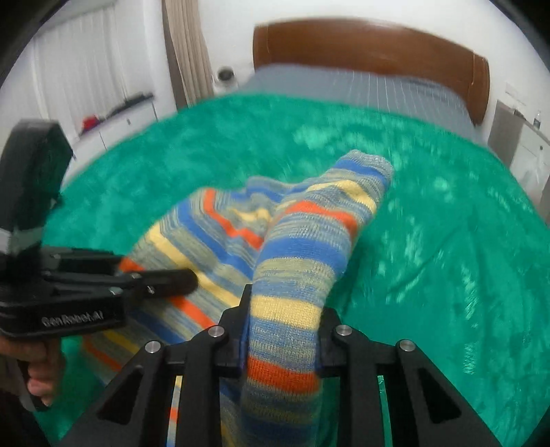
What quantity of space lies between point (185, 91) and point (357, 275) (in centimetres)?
227.6

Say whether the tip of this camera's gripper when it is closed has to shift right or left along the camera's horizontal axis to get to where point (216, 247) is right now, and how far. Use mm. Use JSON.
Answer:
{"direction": "left", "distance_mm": 47}

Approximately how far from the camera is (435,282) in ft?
0.538

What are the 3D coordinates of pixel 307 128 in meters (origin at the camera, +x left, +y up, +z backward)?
(-0.070, 0.255, -0.454)

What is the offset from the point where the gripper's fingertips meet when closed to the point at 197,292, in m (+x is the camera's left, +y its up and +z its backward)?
(0.058, -0.003, -0.010)

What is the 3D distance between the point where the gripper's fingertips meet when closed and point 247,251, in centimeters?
4.6

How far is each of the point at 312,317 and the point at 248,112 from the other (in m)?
0.692

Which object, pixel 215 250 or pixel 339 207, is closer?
pixel 339 207

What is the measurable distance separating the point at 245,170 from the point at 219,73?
1931 mm

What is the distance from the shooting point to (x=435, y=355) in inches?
4.60

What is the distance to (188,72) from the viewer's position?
1.504 metres

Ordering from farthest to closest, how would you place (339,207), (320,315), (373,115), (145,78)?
(145,78)
(373,115)
(339,207)
(320,315)

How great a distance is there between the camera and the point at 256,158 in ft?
1.139

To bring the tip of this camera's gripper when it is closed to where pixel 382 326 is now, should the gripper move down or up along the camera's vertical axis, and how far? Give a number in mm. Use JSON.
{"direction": "down", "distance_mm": 37}

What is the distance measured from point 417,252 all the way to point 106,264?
0.924ft

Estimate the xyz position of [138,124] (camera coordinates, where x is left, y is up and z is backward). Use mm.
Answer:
(1306, 1051, -1461)

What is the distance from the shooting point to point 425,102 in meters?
0.771

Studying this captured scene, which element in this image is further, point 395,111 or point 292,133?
point 395,111

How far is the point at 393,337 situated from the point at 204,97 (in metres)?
2.417

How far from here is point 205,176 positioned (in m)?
0.318

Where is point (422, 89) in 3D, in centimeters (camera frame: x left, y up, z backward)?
(-90.2, 91.0, -83.3)

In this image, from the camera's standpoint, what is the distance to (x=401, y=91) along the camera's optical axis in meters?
0.841

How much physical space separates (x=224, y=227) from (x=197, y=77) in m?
2.314

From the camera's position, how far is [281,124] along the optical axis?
0.484 metres

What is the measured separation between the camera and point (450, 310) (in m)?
0.141

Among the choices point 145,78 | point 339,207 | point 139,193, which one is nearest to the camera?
point 339,207

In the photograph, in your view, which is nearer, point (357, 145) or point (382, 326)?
point (382, 326)
